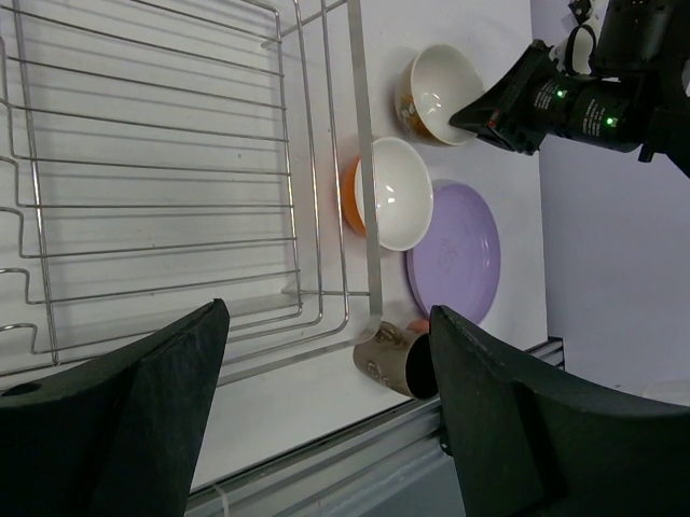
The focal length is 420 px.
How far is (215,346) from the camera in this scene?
137 mm

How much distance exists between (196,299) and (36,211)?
12.9cm

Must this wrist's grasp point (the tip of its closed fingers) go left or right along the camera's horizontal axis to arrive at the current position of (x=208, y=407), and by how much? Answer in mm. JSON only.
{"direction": "left", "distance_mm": 36}

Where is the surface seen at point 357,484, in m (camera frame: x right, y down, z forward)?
(0.016, 0.248, 0.465)

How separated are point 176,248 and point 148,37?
16.8cm

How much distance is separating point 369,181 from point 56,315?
0.804 feet

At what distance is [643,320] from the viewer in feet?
2.318

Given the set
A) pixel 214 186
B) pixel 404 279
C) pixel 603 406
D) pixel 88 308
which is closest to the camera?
pixel 603 406

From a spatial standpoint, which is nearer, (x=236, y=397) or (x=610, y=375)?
(x=236, y=397)

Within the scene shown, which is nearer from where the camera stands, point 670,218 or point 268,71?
point 268,71

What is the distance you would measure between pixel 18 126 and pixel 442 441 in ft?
1.831

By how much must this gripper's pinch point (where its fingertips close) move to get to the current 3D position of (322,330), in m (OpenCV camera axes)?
(-0.015, 0.054, 0.291)

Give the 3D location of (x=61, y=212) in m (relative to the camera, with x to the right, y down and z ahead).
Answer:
(-0.197, -0.034, 0.292)

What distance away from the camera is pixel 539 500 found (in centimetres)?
7.1

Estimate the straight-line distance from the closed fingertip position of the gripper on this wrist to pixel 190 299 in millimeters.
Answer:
235

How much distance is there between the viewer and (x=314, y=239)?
43.5cm

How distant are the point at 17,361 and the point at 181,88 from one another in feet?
0.772

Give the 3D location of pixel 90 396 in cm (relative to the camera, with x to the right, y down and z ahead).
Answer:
(-4.3, 2.3, 7.1)

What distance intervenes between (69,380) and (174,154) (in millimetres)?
297

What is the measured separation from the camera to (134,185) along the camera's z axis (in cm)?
32.3

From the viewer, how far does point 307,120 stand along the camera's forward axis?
43.0 centimetres

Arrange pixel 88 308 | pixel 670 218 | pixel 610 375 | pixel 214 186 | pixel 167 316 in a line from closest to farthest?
pixel 88 308
pixel 167 316
pixel 214 186
pixel 670 218
pixel 610 375

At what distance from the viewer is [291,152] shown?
418 millimetres

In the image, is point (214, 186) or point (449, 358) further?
point (214, 186)

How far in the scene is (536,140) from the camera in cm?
46.2

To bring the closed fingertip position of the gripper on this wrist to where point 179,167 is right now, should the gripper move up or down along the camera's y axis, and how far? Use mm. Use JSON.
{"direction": "up", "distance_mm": 95}

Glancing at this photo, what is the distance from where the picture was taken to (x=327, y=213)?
0.446m
